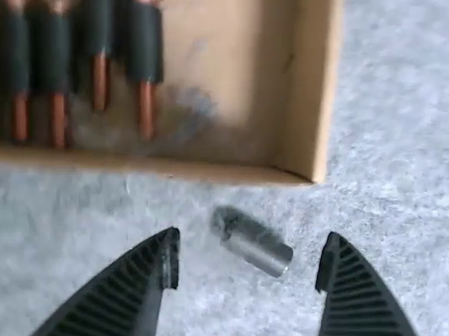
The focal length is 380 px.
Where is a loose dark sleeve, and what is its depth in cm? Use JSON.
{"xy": [252, 241], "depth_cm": 18.8}
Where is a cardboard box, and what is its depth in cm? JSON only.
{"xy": [313, 77], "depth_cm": 16.5}
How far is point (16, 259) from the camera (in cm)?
19.3
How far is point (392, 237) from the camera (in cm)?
20.9
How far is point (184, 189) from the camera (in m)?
0.197
